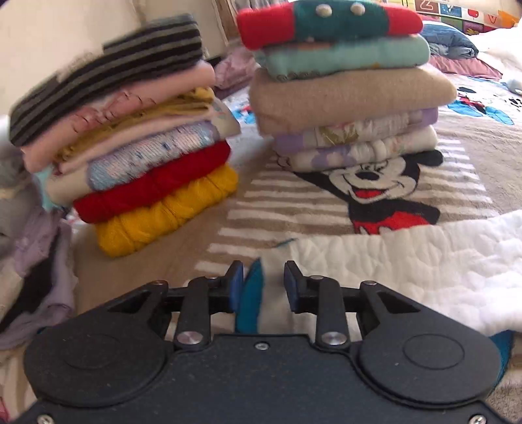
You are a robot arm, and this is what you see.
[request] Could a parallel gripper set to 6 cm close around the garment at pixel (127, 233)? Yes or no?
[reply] Yes
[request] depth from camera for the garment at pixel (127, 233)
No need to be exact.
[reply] 24 cm
